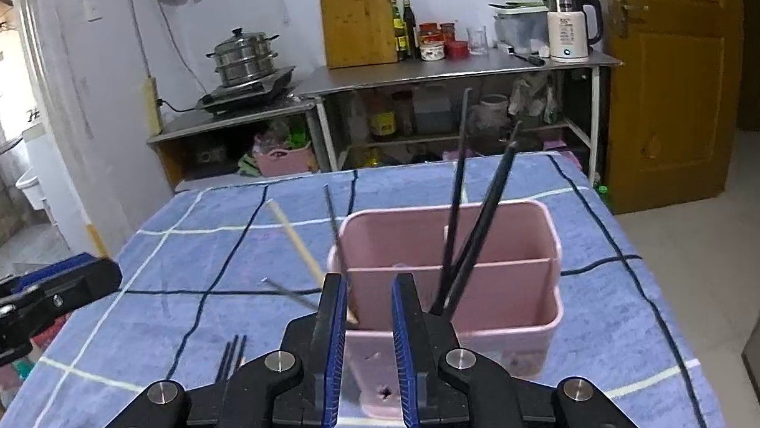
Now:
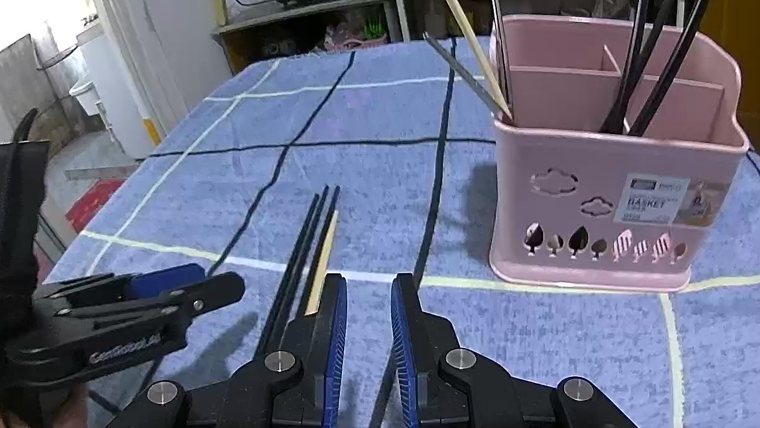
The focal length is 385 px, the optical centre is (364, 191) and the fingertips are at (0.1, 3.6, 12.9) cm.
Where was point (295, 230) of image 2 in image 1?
[212, 375]
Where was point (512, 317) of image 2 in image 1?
out of view
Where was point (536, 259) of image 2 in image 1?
[391, 403]
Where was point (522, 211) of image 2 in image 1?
[370, 377]
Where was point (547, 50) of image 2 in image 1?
[388, 244]
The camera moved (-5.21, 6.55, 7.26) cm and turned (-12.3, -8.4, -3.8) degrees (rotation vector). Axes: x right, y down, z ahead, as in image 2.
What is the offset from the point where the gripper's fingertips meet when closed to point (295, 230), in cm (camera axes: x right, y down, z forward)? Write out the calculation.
Same point in image 1: (212, 375)
Lens distortion: too large to triangulate
Depth: about 30.9 cm
Right of the camera = (x - centre x) * depth / focal length = (295 - 364) * 30.9 / 385 = -5.5 cm
Down from the camera = (y - centre y) * depth / focal length = (230 - 191) * 30.9 / 385 = 3.1 cm
Offset = (right, down, depth) - fingertips = (-5.5, 3.1, 30.9) - (0.1, 3.6, 12.9) = (-5.6, -0.5, 18.0) cm
Between the fingers? no
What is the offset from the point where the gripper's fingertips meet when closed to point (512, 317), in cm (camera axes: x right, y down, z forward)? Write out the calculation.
Same point in image 1: out of view, so can't triangulate
Depth: about 20.6 cm
Right of the camera: about 8.7 cm
Down from the camera: about 7.4 cm
Offset = (right, down, depth) - fingertips = (8.7, 7.4, 20.6) - (0.1, 3.6, 12.9) = (8.6, 3.8, 7.7) cm
Between the fingers? no
